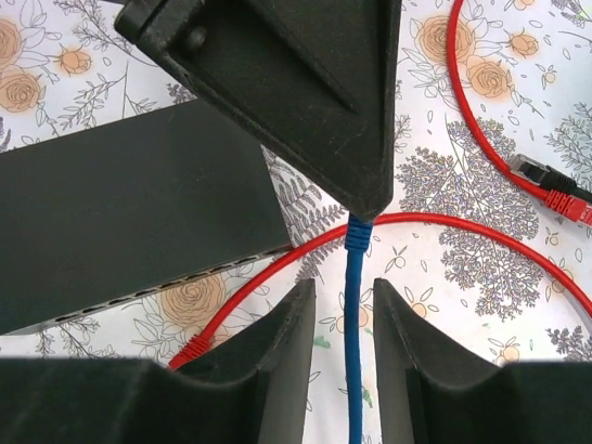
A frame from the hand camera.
<question>If this photo were cut into a left photo and a right photo, which one, left or right, would the matte black switch box located at (119, 210) mostly be missing from?</question>
<answer>Right.</answer>
<question>To fix the centring error on the red connector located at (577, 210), should the camera be rotated left or right?</question>
<answer>Right.</answer>
